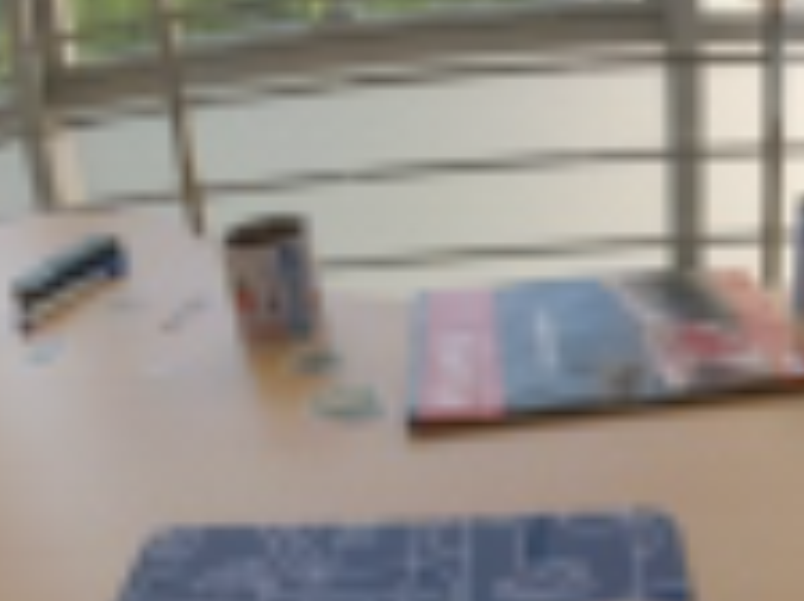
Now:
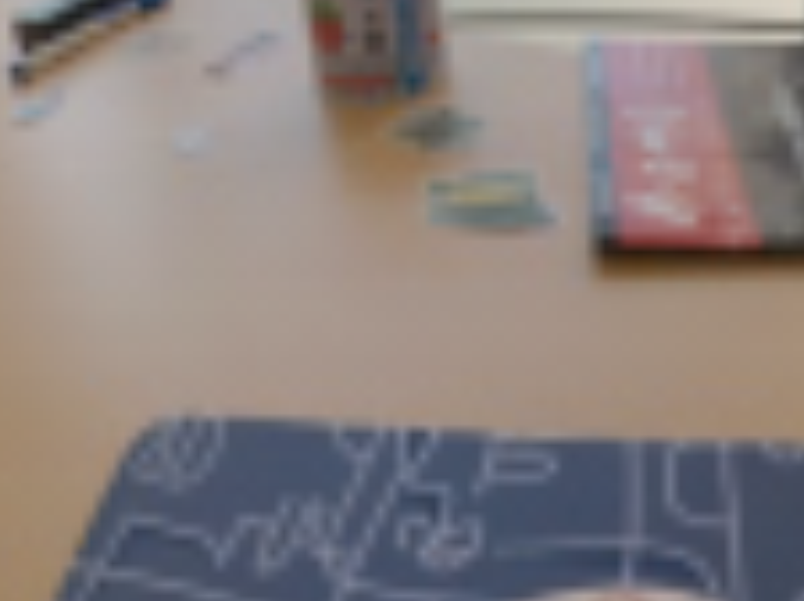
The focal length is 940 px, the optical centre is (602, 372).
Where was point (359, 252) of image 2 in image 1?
[270, 437]
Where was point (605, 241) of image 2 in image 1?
[413, 421]
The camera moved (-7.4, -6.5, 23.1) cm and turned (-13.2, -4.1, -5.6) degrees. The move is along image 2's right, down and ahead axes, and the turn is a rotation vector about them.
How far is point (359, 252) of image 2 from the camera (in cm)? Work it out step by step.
In image 1: (270, 437)
Lens distortion: too large to triangulate
Estimated depth ~ 36.3 cm
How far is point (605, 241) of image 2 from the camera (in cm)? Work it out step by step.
In image 1: (413, 421)
Lens distortion: small
With the camera's turn undone = (413, 421) rotated by (13.2, 4.1, 5.6) degrees = (487, 188)
Disparity in x = 487 - 605 = -118 px
Pixels from centre = 487 - 602 = -115 px
Depth = (focal length * move right - pixels from centre * move ahead) / disparity = (940 * (-7.4) - (-115) * 23.1) / (-118) = (-6956 - (-2656.5)) / (-118) = -4299.5 / (-118) = 36.4 cm
